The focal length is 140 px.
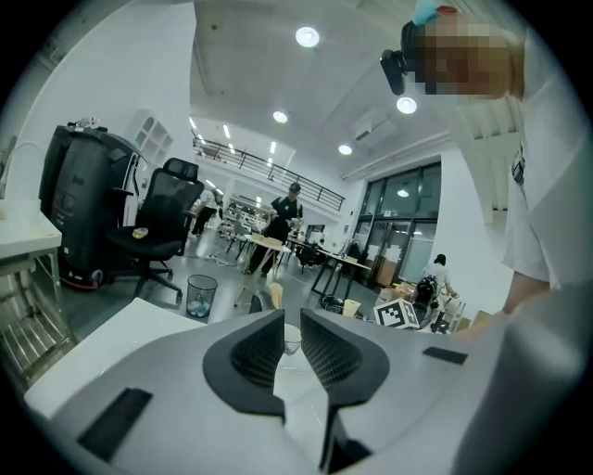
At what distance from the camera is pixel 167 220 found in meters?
0.963

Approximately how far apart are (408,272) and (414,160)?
363.8 centimetres

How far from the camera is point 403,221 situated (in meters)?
3.887

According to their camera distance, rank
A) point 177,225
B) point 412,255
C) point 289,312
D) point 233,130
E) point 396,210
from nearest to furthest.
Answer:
point 177,225 → point 289,312 → point 412,255 → point 396,210 → point 233,130

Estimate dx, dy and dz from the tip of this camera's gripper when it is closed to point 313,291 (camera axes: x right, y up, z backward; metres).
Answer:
(0.306, -0.910, -2.347)

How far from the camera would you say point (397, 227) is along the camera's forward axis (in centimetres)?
409.3

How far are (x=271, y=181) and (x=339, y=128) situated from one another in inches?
143.60

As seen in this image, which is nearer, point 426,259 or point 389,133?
point 426,259

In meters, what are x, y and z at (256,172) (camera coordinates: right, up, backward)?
(-1.873, 3.122, -6.039)

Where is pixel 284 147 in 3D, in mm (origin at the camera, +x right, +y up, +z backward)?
(-557, 4462, -6074)

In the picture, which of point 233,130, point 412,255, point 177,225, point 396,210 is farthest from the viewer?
point 233,130

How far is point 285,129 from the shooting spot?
208.26 inches

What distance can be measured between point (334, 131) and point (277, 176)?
3.243 meters

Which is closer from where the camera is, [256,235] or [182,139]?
[256,235]

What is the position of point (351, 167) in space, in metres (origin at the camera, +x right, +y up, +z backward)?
(2.818, 3.662, -6.444)

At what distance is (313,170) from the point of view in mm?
6660

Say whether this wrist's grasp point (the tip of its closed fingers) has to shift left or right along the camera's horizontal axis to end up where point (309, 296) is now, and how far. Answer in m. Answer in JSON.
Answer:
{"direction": "right", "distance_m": 0.197}

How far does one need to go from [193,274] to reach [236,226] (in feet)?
4.762

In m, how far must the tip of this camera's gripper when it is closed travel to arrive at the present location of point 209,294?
1.108

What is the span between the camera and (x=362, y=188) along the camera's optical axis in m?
5.933

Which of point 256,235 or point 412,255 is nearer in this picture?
point 256,235

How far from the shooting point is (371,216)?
5243 millimetres

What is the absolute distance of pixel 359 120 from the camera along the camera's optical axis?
12.161 feet

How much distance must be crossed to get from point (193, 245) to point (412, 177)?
6698 mm

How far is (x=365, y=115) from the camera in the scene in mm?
3479

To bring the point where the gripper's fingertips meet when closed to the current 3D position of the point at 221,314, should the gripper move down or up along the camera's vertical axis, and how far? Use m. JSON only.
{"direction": "down", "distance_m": 0.604}

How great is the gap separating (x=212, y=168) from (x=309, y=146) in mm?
4539
